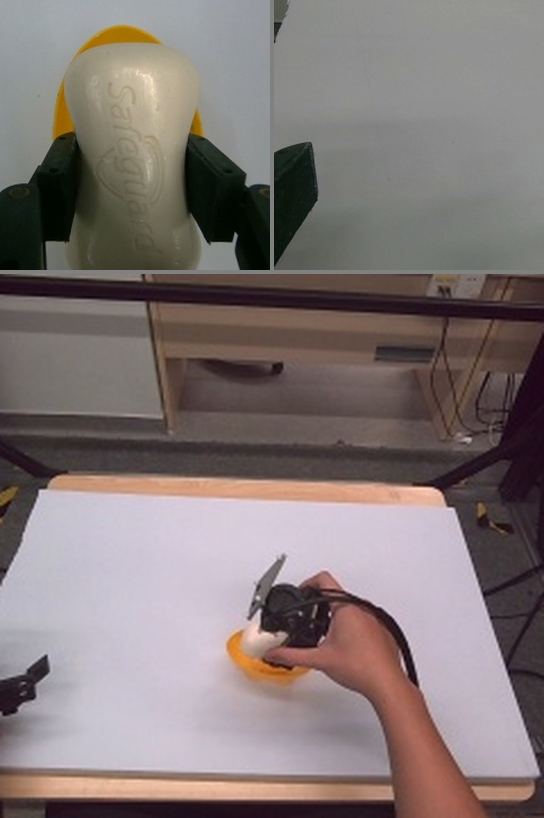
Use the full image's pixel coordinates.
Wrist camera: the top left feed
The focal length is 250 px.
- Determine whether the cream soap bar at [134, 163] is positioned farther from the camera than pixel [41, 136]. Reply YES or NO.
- NO.
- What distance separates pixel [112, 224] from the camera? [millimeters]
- 71 mm.
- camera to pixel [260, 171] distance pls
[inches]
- 7.7 in.
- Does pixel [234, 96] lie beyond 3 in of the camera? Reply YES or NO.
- YES.
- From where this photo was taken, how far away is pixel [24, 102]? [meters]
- 0.165 m.
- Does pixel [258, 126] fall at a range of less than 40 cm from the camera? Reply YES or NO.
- YES.
